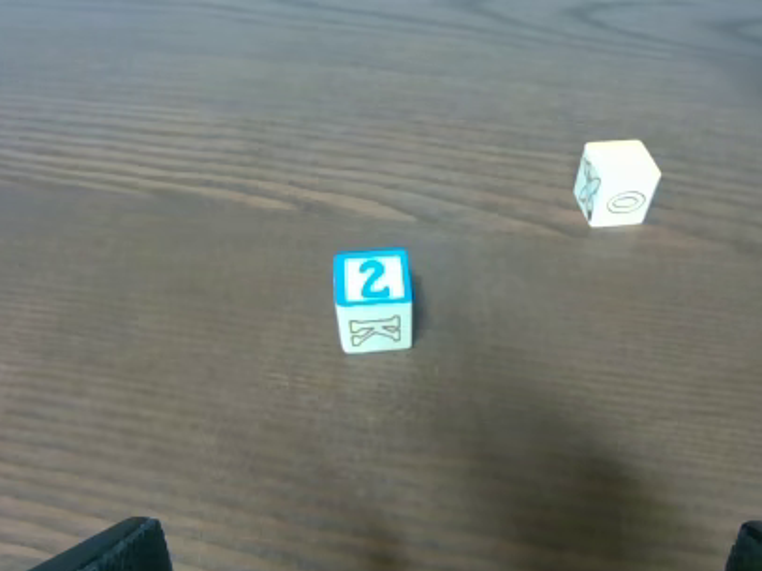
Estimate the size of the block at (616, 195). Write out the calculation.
Real size ≈ 4.1 cm
Edges: (616, 141), (616, 225)
Size in the image = 225 - 141 = 84 px
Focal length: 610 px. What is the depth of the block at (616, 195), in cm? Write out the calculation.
Depth = focal length × real size / size in the image = 610 × 4.1 / 84 = 29.8 cm
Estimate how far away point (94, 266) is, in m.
0.282
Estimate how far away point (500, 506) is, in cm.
21.8
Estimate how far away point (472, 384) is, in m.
0.249
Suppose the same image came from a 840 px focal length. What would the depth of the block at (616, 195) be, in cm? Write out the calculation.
Depth = focal length × real size / size in the image = 840 × 4.1 / 84 = 41.0 cm
